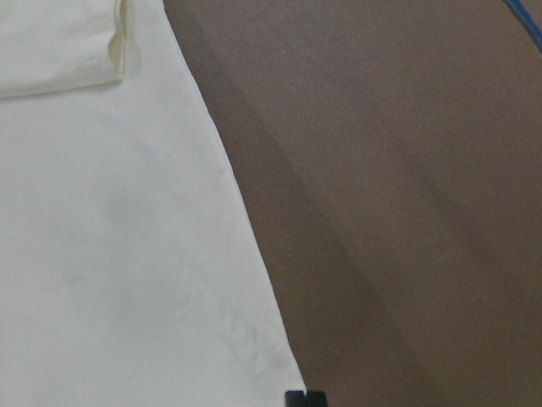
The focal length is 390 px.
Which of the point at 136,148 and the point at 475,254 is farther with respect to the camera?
the point at 136,148

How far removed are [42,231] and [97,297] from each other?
52mm

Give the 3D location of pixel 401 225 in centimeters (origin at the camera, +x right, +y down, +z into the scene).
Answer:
(6.6, 1.2, 20.0)

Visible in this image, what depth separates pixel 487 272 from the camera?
7.49 inches

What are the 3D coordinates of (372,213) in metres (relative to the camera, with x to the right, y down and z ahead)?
(0.052, 0.006, 0.203)

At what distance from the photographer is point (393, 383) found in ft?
0.61

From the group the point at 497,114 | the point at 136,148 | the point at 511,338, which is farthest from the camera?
the point at 136,148

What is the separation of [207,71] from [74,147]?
91 millimetres

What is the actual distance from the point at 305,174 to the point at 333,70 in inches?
2.45

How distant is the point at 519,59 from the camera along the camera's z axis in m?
0.21

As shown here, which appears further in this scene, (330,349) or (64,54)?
(64,54)

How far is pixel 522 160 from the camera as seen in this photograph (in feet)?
0.65

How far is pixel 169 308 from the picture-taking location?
0.21m

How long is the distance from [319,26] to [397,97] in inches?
2.47

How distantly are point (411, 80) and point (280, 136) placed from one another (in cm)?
7.7

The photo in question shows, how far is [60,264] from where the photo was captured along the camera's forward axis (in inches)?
8.67

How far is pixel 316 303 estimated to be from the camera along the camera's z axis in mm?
199

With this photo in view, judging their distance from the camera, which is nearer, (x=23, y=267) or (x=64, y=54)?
(x=23, y=267)

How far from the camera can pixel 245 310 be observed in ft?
0.65

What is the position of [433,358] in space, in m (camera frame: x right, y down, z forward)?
(0.077, 0.074, 0.186)

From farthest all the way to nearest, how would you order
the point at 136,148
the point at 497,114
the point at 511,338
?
the point at 136,148 → the point at 497,114 → the point at 511,338

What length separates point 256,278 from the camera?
202mm

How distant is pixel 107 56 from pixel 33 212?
104 mm
